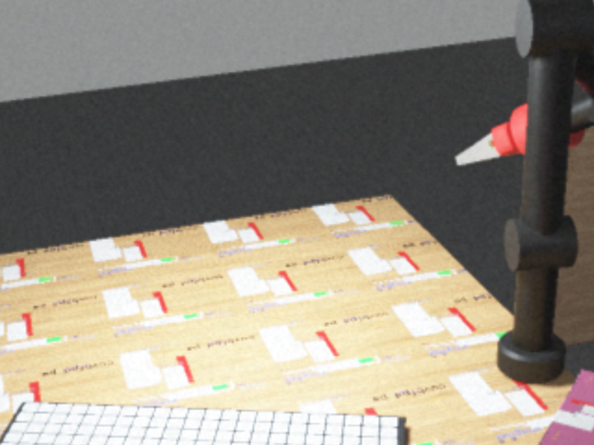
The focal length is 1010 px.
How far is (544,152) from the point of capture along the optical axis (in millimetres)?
1062

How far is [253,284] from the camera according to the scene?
55.22 inches

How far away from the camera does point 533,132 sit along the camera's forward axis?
41.78 inches

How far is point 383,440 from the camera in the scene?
1038 millimetres

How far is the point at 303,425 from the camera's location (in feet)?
3.497
